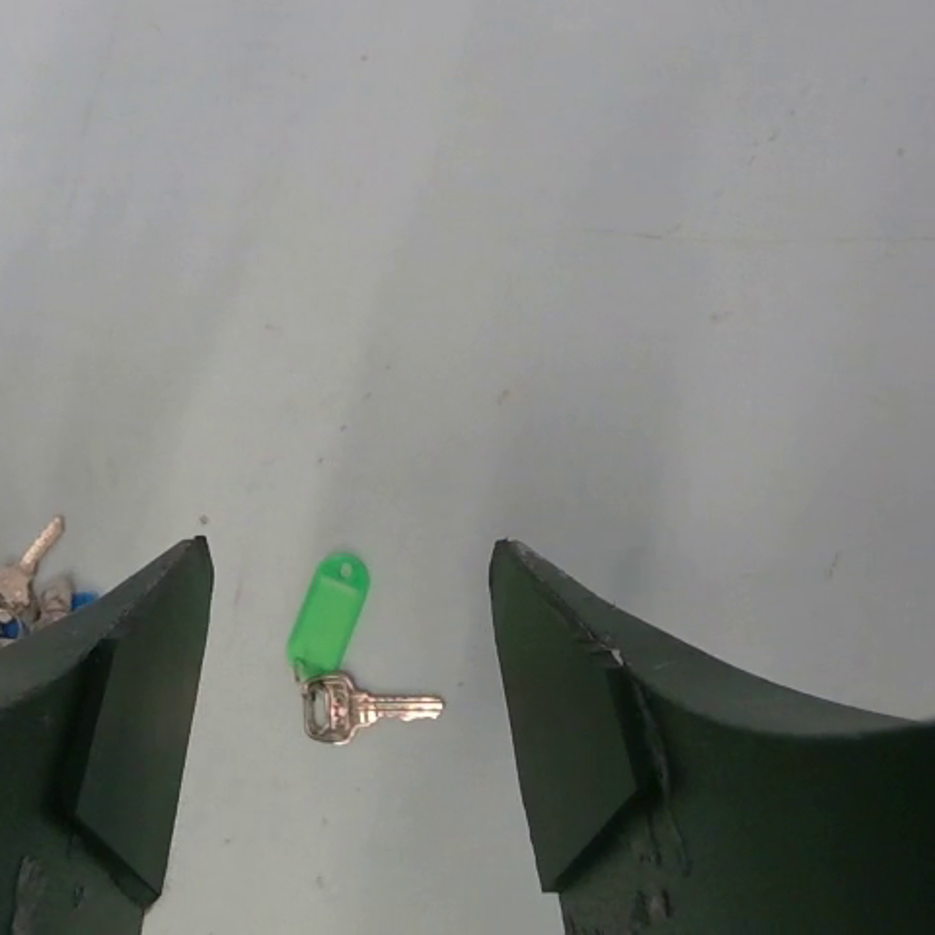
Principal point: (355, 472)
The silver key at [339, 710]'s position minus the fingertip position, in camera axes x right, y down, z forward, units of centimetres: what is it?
(-0.4, 7.0, 12.8)

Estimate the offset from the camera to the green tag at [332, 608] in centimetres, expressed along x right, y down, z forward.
(-0.9, 5.1, 28.7)

